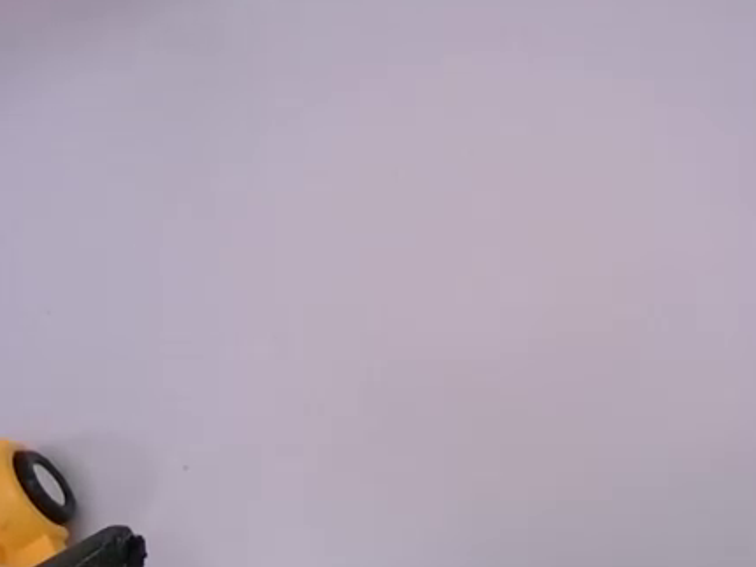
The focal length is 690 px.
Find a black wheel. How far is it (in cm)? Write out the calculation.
Position in the image: (44, 483)
Edges: (14, 454), (73, 514)
Span in the image = sqrt((73 - 14)^2 + (514 - 454)^2) = 84 px
Actual span: about 2.7 cm
Depth = focal length * actual span / span in the image = 690 * 2.7 / 84 = 22.2 cm
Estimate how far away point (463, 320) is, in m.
0.27
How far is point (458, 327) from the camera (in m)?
0.27
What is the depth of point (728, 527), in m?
0.23
